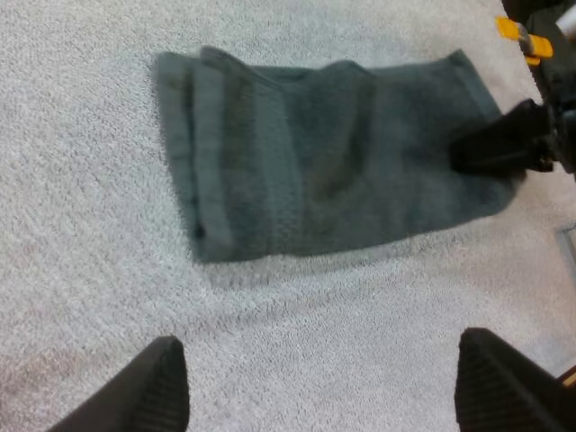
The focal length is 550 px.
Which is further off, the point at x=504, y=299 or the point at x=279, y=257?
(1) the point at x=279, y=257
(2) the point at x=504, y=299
(2) the point at x=504, y=299
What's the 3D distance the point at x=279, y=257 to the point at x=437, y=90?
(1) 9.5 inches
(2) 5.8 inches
(1) 9.5 inches
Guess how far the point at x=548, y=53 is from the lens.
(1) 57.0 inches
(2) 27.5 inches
(2) 27.5 inches
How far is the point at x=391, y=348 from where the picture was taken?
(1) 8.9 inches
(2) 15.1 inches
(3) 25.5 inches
(2) 15.1 inches
